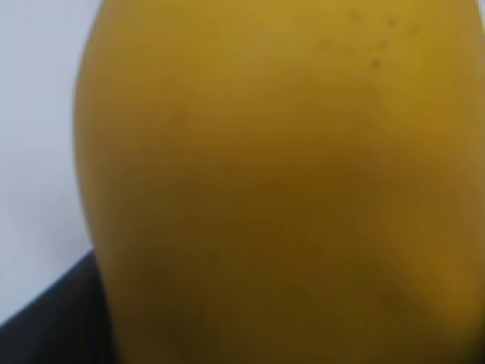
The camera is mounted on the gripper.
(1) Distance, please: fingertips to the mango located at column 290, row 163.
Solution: 2.0 in
